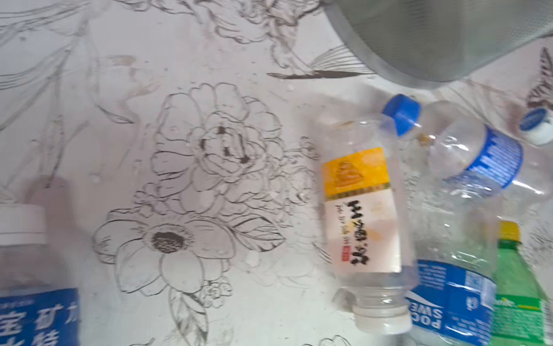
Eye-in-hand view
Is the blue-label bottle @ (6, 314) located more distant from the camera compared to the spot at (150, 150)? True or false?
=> False.
